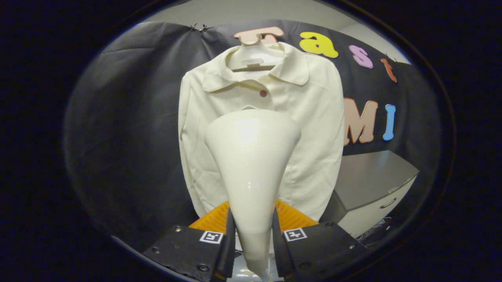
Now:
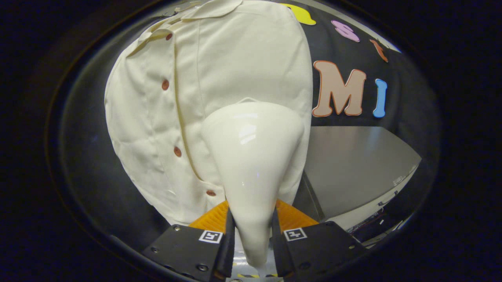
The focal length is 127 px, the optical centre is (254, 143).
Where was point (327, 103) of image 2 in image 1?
[346, 135]
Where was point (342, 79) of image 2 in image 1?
[358, 112]
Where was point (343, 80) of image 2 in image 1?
[359, 113]
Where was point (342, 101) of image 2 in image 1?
[357, 132]
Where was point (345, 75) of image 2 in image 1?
[361, 108]
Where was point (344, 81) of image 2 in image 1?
[360, 114]
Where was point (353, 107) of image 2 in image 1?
[366, 135]
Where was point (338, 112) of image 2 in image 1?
[354, 141]
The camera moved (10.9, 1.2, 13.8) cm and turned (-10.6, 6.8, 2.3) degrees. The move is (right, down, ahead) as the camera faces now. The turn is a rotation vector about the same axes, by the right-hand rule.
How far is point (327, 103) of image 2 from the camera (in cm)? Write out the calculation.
Same point in image 1: (346, 135)
Lens distortion: too large to triangulate
Depth ≈ 44.7 cm
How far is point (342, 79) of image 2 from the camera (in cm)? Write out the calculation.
Same point in image 1: (358, 112)
Lens distortion: too large to triangulate
Depth ≈ 37.4 cm
